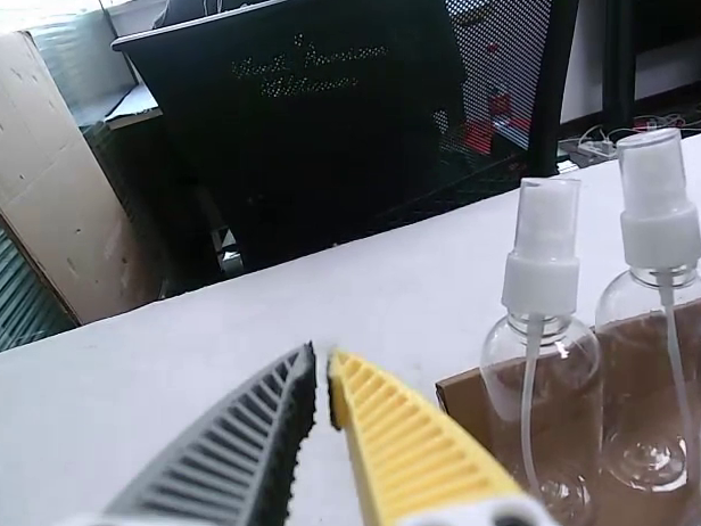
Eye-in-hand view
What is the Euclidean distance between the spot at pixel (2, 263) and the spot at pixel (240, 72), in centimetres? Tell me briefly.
That's roughly 69.8 centimeters.
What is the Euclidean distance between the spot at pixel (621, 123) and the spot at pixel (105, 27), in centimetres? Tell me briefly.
That's roughly 201.1 centimeters.
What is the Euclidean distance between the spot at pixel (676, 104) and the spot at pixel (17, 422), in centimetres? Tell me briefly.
That's roughly 247.3 centimeters.
